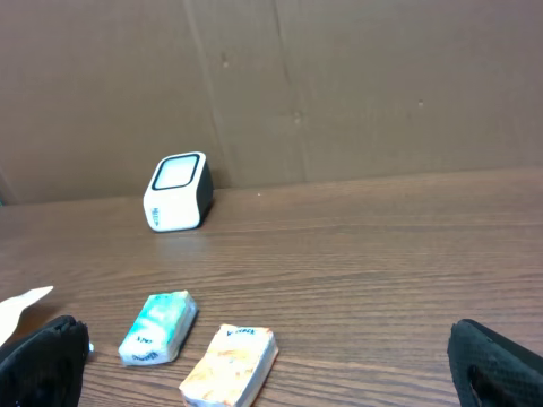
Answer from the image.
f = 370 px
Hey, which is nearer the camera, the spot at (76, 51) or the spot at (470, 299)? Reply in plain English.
The nearer one is the spot at (470, 299).
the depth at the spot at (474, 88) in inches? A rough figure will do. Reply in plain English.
It's about 20 inches away.
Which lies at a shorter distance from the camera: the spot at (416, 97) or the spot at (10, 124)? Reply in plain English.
The spot at (416, 97) is the nearer one.
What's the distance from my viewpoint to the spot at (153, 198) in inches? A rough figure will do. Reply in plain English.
That's 22 inches.
